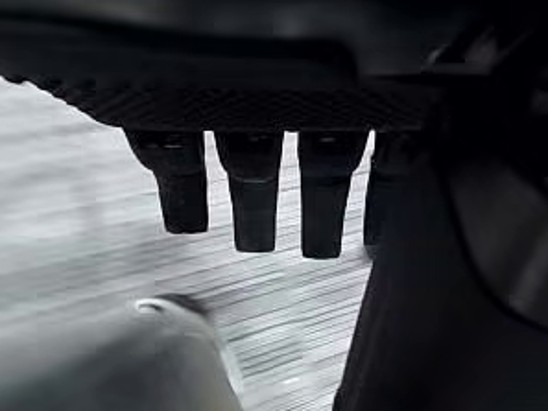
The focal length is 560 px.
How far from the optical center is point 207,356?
282 mm

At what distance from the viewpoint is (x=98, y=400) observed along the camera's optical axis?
189 millimetres

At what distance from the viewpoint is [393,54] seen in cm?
5.7

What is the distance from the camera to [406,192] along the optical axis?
0.199 ft

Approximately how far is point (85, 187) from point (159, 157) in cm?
40.4

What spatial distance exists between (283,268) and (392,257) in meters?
0.493

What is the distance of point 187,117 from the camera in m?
0.081

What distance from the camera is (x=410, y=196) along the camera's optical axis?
60mm

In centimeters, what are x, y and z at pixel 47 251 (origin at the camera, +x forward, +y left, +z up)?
(49.7, 19.7, -4.1)

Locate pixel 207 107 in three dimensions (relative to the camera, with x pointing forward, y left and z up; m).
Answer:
(0.077, 0.009, 0.013)

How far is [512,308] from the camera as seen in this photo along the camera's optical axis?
51 mm

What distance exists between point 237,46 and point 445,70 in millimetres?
22

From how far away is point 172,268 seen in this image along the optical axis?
0.527 metres

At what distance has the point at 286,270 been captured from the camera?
0.552 m

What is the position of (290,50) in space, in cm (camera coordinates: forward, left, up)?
(5.6, -0.2, 1.5)

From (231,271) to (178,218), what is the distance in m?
0.375

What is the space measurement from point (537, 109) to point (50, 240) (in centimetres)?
49.7

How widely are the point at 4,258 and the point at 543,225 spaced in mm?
509
